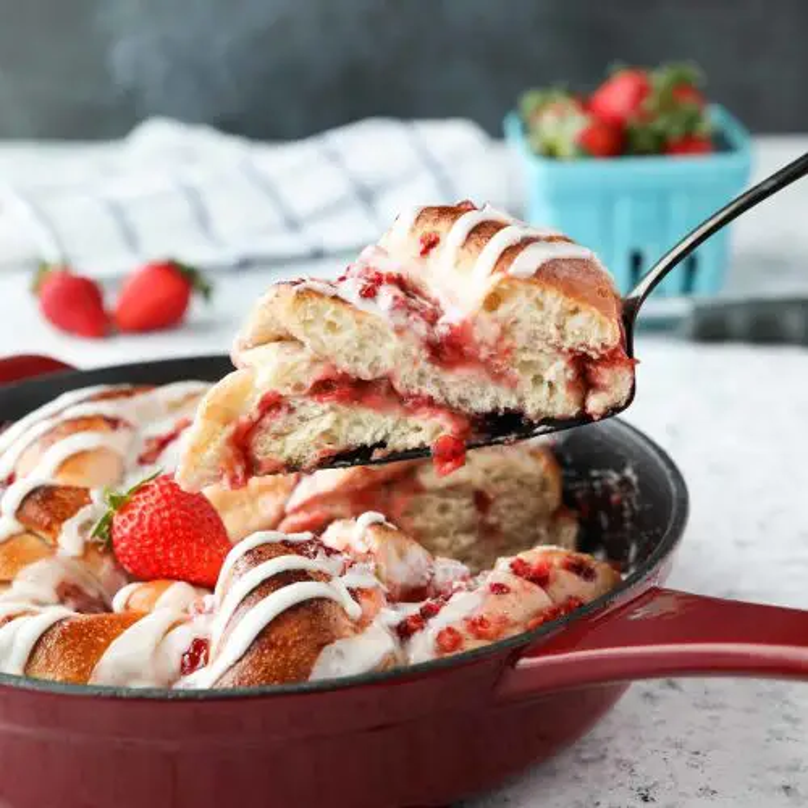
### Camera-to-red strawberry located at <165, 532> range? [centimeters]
It's about 67.0 cm away.

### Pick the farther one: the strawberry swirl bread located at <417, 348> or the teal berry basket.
That's the teal berry basket.

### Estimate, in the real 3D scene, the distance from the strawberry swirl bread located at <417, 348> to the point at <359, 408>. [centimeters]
Best guess: 2.4 cm.

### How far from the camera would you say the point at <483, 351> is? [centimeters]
The point at <483, 351> sits about 64.1 cm away.

